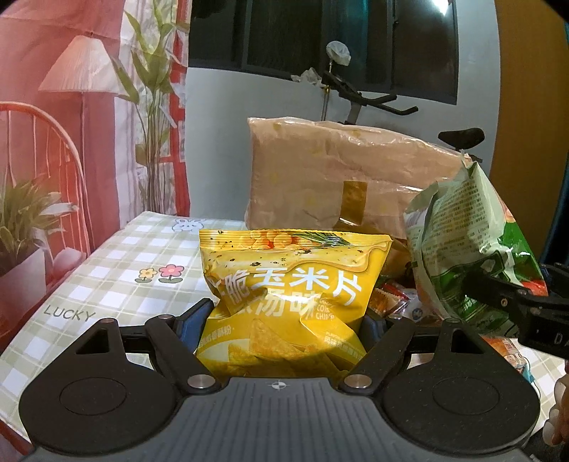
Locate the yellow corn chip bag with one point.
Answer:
(292,295)

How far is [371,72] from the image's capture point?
150.9 centimetres

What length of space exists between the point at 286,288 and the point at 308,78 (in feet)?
5.829

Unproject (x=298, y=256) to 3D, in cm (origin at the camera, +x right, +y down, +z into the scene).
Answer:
(0.9, 0.7, 13.1)

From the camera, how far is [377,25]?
131.7 cm

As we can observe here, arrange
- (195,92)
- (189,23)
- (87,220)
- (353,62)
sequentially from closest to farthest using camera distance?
1. (87,220)
2. (189,23)
3. (195,92)
4. (353,62)

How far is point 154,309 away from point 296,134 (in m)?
0.272

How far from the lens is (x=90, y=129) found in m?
0.391

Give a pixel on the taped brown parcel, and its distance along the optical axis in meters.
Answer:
(341, 177), 0.284 meters

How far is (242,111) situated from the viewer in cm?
125.7

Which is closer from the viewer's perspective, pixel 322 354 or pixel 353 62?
pixel 322 354

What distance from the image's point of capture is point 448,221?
15.2 cm

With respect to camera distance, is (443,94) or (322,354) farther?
(443,94)

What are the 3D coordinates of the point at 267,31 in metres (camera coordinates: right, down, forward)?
(-0.069, -1.331, 1.312)

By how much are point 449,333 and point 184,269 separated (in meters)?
0.385

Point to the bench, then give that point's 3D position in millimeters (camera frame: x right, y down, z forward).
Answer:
(117, 269), at (-262, 47, 377)

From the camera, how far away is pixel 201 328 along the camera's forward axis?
4.54 inches

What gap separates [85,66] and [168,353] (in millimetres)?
547

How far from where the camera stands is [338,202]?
296mm

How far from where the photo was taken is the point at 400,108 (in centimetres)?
130.3
